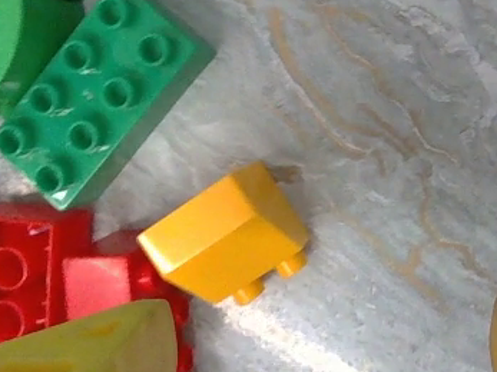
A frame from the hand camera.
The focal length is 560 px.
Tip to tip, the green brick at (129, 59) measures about 6.1 centimeters.
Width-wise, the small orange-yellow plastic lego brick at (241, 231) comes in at 4.0 centimeters.
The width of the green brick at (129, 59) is 3.4 centimeters.
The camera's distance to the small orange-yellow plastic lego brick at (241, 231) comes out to 14.7 centimeters.
